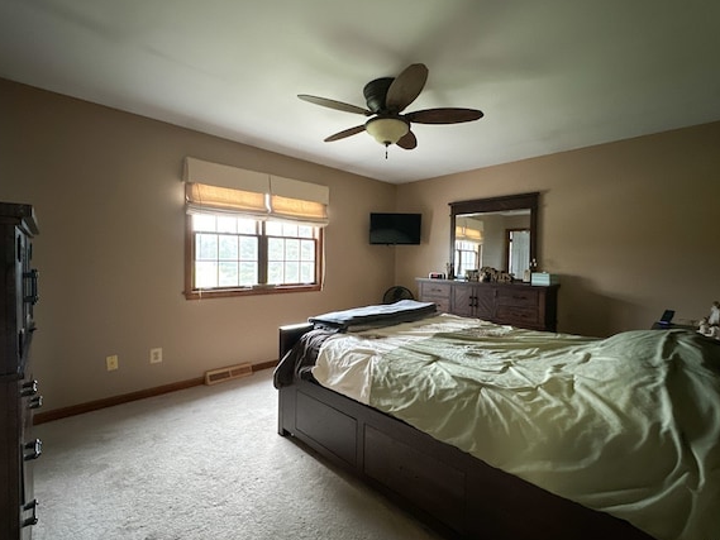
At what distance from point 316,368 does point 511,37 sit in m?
2.20

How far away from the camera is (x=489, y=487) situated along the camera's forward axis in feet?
4.43

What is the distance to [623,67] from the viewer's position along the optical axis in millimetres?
2081

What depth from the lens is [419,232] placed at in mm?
4943

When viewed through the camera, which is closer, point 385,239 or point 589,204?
point 589,204

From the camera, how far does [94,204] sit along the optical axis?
106 inches

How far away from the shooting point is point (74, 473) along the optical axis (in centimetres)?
193

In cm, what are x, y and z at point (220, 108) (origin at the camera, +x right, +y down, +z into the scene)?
(-116, -135, 273)

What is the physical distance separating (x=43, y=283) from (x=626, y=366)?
3.65 metres

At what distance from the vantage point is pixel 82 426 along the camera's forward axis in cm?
244

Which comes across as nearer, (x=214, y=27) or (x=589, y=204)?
(x=214, y=27)

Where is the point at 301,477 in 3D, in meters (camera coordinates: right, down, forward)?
(-0.34, 1.21, 1.94)

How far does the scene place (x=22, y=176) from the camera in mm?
2385

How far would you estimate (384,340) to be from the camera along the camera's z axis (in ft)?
7.13

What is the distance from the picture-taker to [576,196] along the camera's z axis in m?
3.62

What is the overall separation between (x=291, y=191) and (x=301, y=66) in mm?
1898

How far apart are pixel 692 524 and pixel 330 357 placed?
5.08 feet

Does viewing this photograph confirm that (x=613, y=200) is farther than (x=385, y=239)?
No

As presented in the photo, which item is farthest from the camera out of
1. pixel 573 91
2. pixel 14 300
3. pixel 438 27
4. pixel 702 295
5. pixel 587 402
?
pixel 702 295

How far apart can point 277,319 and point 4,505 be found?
3.02 m

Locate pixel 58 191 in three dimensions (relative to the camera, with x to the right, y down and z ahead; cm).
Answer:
(-232, -61, 253)

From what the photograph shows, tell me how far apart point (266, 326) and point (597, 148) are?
13.4 feet

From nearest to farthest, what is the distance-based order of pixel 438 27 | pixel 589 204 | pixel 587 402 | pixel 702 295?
pixel 587 402 < pixel 438 27 < pixel 702 295 < pixel 589 204
